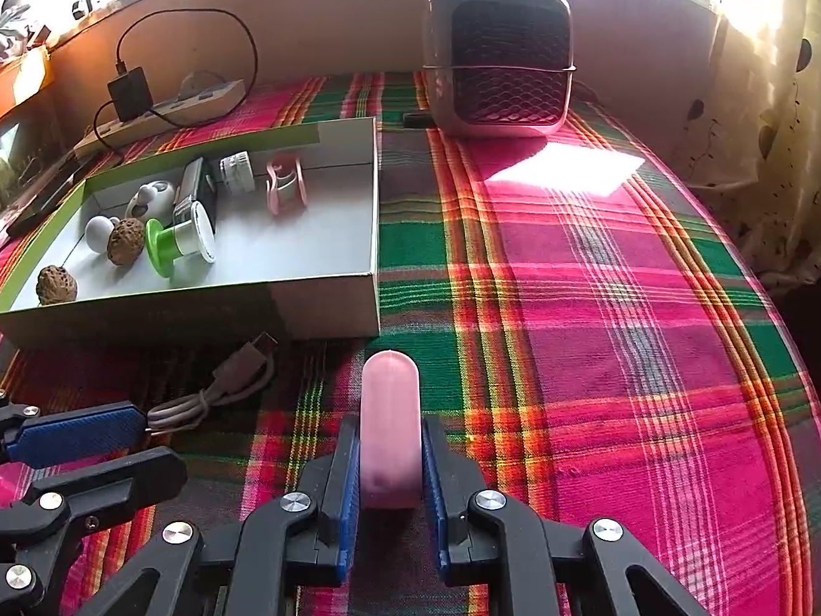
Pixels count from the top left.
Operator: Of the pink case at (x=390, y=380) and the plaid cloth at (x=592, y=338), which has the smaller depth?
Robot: The pink case
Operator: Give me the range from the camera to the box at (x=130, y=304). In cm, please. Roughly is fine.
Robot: 13 cm
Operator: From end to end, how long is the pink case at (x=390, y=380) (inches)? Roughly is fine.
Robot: 2 in
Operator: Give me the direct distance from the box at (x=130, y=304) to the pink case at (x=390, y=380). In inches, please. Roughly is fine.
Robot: 4 in
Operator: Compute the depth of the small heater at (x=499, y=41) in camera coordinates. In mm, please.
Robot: 202 mm
